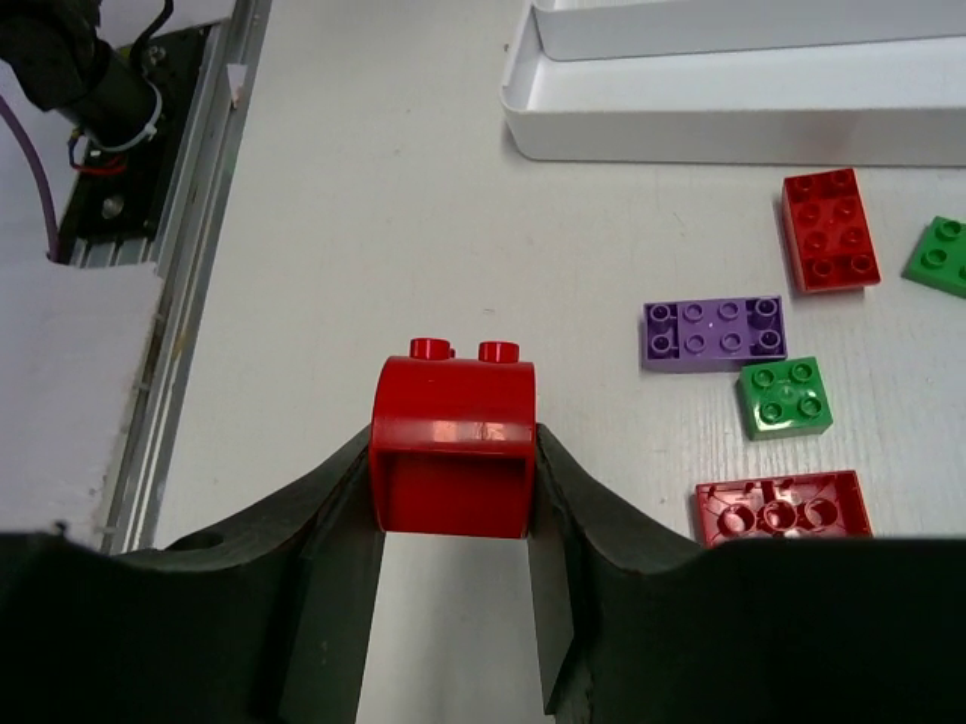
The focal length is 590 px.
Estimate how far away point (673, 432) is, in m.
0.29
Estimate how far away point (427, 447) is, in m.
0.12
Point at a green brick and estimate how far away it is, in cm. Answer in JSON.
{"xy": [785, 397], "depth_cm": 26.3}
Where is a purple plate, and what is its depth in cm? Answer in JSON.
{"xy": [714, 331], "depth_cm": 28.1}
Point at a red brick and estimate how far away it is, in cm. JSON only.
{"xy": [829, 228], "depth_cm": 28.3}
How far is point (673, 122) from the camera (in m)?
0.31
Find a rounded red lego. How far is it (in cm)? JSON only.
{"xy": [453, 453], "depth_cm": 11.6}
